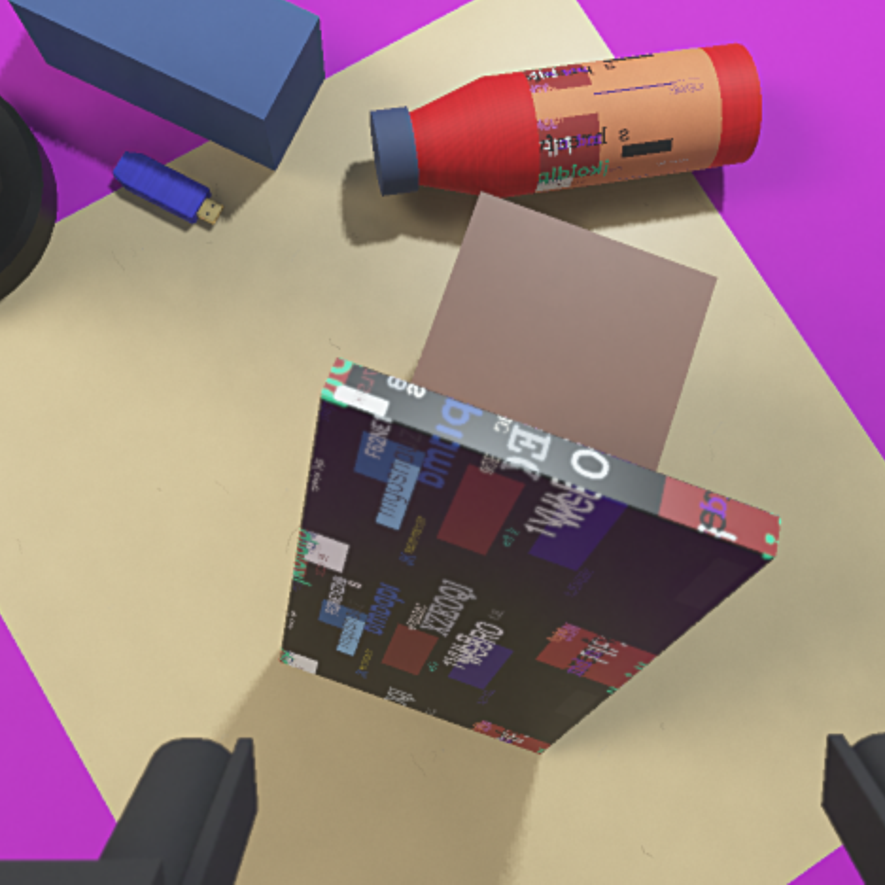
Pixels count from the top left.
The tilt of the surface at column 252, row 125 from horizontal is 89°.
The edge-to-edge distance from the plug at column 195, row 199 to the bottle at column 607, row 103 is 0.058 m.
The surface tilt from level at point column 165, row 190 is 1°.
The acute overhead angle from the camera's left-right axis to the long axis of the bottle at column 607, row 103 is 10°.
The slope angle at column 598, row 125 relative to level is 26°.
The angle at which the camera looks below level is 81°.
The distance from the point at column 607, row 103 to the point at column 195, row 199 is 0.153 m.
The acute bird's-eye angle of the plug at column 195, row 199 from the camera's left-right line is 27°.
